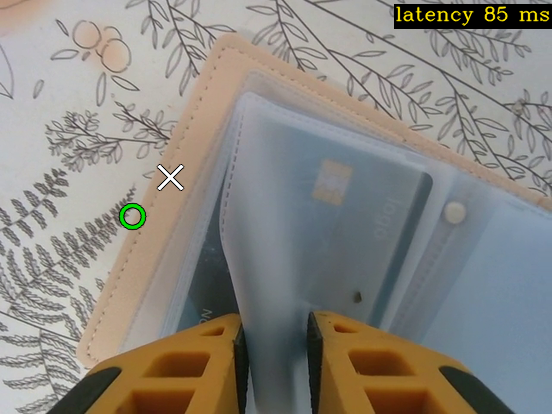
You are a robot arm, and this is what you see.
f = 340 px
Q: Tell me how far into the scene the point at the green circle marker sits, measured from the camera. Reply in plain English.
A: 10.4 centimeters.
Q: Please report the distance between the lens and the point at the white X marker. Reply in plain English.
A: Roughly 10.2 centimeters from the viewpoint.
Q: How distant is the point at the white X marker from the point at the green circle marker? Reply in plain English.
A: Just about 1.7 centimeters.
